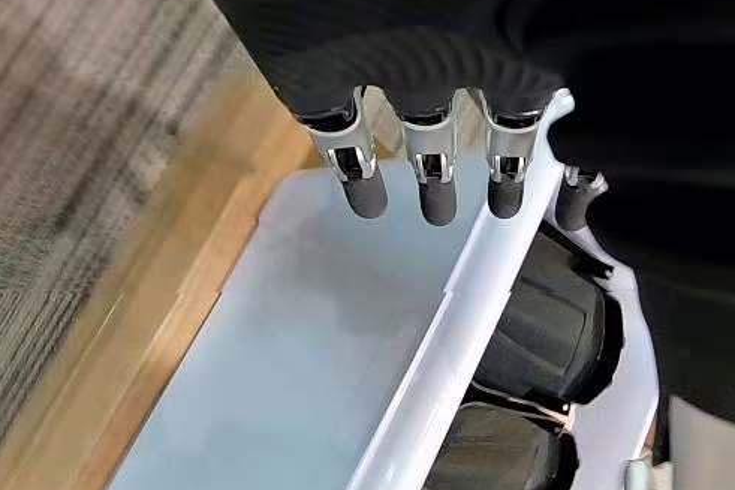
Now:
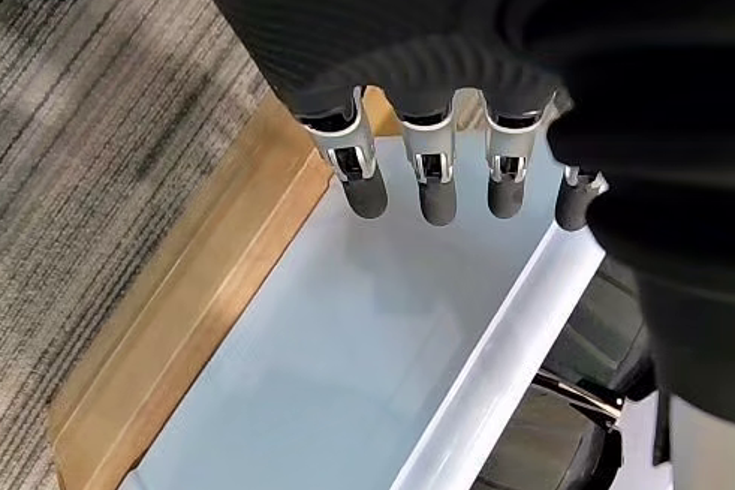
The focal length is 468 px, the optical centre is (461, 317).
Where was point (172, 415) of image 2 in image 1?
[118, 471]
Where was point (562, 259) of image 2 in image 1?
[476, 285]
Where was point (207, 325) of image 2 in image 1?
[145, 375]
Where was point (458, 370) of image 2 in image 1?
[389, 401]
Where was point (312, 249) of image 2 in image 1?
[245, 288]
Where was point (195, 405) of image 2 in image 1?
[140, 458]
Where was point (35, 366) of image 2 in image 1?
out of view
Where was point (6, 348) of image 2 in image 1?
out of view
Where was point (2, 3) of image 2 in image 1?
out of view
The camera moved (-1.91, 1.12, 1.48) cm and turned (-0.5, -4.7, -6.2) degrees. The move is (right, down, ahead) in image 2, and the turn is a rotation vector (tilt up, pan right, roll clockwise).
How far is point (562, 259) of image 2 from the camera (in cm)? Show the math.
In image 1: (476, 285)
Lens distortion: small
Corrected for the turn = (476, 285) rotated by (0.5, 4.7, 6.2) degrees = (518, 285)
Parallax in x = 518 - 562 = -44 px
Pixels from centre = 518 - 461 = 57 px
Depth = (focal length * move right - pixels from centre * move ahead) / parallax = (468 * (-1.91) - 57 * 1.48) / (-44) = (-893.88 - 84.36) / (-44) = -978.24 / (-44) = 22.2 cm
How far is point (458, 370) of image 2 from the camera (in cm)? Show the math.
In image 1: (389, 401)
Lens distortion: small
Corrected for the turn = (389, 401) rotated by (0.5, 4.7, 6.2) degrees = (420, 390)
Parallax in x = 420 - 458 = -38 px
Pixels from centre = 420 - 461 = -41 px
Depth = (focal length * move right - pixels from centre * move ahead) / parallax = (468 * (-1.91) - (-41) * 1.48) / (-38) = (-893.88 - (-60.68)) / (-38) = -833.2 / (-38) = 21.9 cm
